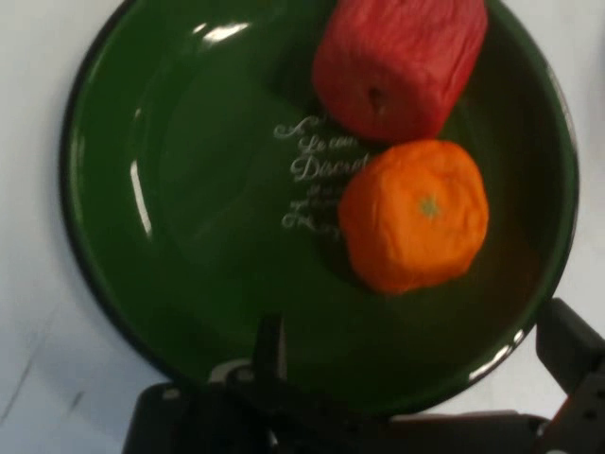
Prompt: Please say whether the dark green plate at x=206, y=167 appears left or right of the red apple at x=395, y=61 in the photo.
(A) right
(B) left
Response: (B) left

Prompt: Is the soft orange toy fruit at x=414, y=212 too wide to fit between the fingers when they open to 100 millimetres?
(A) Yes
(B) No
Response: (B) No

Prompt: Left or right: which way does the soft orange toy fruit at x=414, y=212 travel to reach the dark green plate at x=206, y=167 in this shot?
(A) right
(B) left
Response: (B) left

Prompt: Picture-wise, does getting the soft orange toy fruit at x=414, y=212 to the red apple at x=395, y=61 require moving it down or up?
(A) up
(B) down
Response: (A) up

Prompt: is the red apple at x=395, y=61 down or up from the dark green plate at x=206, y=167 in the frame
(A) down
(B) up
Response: (B) up

